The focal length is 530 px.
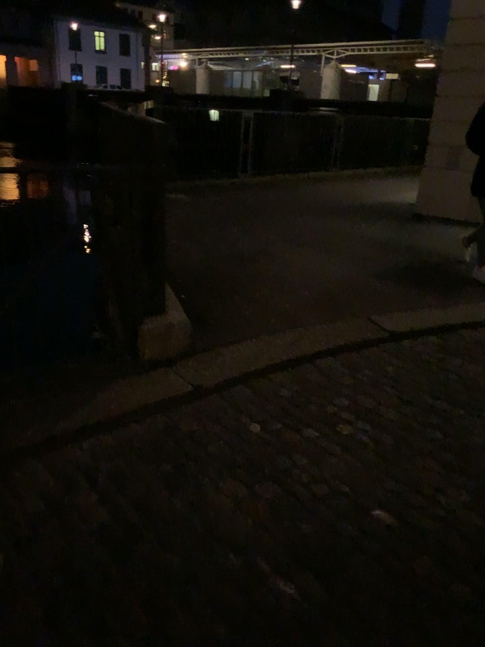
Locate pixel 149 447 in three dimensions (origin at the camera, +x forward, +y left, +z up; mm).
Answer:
(2256, 392, -554)

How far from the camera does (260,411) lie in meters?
2.55

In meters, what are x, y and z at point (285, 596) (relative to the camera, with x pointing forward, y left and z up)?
(1.54, -0.13, -0.81)

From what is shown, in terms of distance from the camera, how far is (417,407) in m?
2.59

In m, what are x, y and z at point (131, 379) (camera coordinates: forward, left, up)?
(2.71, 0.56, -0.32)

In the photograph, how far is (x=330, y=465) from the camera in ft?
7.08

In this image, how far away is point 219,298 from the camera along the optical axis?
375cm

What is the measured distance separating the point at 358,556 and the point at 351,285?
107 inches

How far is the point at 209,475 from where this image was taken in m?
2.09

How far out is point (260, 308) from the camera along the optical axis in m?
3.64

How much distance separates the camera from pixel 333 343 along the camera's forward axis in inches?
127

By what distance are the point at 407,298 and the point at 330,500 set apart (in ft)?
7.70

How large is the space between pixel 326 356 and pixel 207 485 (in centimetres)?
131

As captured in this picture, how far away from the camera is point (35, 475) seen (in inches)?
81.2

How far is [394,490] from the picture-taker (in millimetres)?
2002

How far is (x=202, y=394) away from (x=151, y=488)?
2.41ft

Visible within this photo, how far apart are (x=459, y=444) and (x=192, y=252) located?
2.98 m
